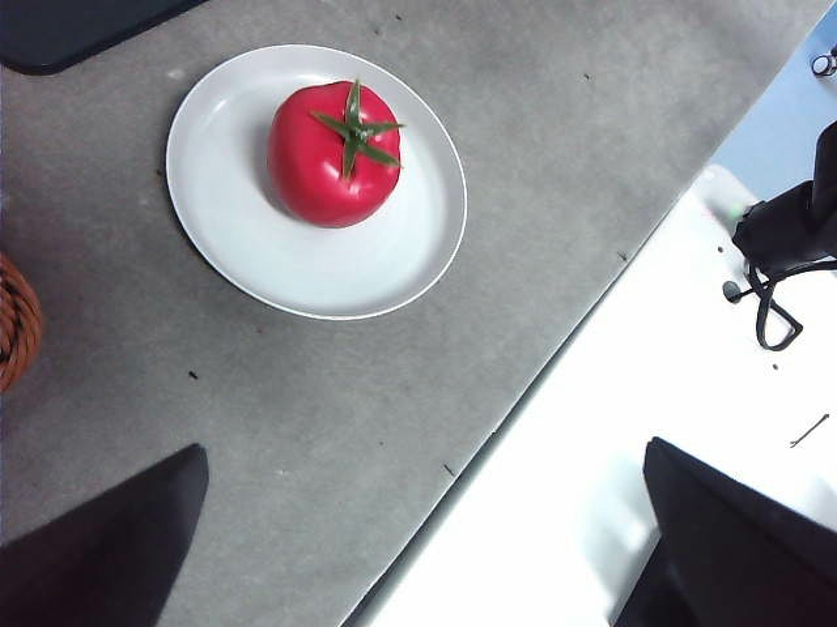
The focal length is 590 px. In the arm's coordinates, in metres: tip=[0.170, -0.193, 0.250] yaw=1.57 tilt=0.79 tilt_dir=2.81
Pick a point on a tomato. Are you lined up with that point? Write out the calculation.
Tomato: at (334, 153)
Where the gripper would land if it went straight down: (302, 516)
Offset right in the picture ≈ -0.006 m (measured in the arm's xy plane; from this camera angle, the point appears right of the landing spot)
Offset up in the picture ≈ 0.182 m
Picture right, in the arm's axes = (cos(yaw), sin(yaw)) = (cos(1.57), sin(1.57)) = (0.001, 1.000)
Picture up, in the arm's axes = (-sin(yaw), cos(yaw)) = (-1.000, 0.001)
Move = offset right × picture right + offset up × picture up = -0.006 × (0.001, 1.000) + 0.182 × (-1.000, 0.001) = (-0.182, -0.006) m
Target = tip + move = (0.170, -0.193) + (-0.182, -0.006) = (-0.012, -0.199) m
Distance to move = √((-0.182)² + (-0.006)²) = 0.182 m
Lined up (within 0.02 m)? 0.182 ≥ 0.02, so no
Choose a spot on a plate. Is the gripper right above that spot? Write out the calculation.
Plate: at (249, 222)
Where the gripper would land if it went straight down: (302, 516)
Offset right in the picture ≈ -0.046 m
Offset up in the picture ≈ 0.166 m
Picture right, in the arm's axes = (cos(yaw), sin(yaw)) = (cos(1.57), sin(1.57)) = (0.001, 1.000)
Picture up, in the arm's axes = (-sin(yaw), cos(yaw)) = (-1.000, 0.001)
Move = offset right × picture right + offset up × picture up = -0.046 × (0.001, 1.000) + 0.166 × (-1.000, 0.001) = (-0.166, -0.046) m
Target = tip + move = (0.170, -0.193) + (-0.166, -0.046) = (0.004, -0.239) m
Distance to move = √((-0.166)² + (-0.046)²) = 0.172 m
Lined up (within 0.02 m)? 0.172 ≥ 0.02, so no
